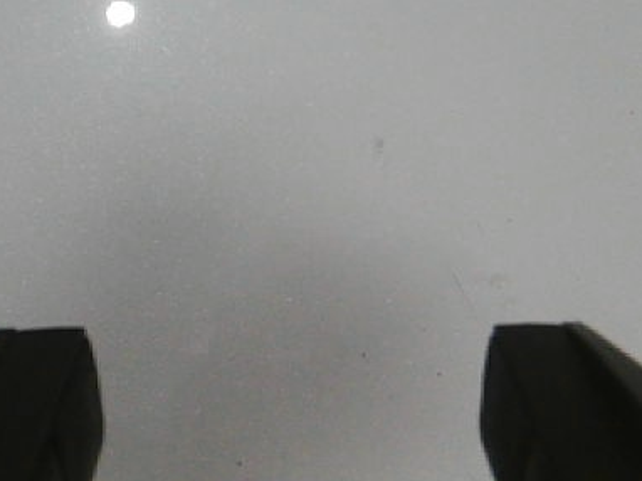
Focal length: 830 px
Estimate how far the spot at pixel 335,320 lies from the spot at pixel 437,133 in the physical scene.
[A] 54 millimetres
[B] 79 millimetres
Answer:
B
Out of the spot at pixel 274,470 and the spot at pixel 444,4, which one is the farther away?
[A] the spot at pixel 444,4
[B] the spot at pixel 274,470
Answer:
A
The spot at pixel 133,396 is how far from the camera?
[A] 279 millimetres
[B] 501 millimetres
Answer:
A
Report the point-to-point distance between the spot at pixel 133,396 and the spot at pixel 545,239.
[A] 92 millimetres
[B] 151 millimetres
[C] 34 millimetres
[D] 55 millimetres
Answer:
B
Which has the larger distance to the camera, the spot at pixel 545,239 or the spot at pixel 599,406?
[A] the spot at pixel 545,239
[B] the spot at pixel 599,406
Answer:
A
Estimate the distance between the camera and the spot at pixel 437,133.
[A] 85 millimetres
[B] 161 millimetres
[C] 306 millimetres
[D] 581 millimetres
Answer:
C
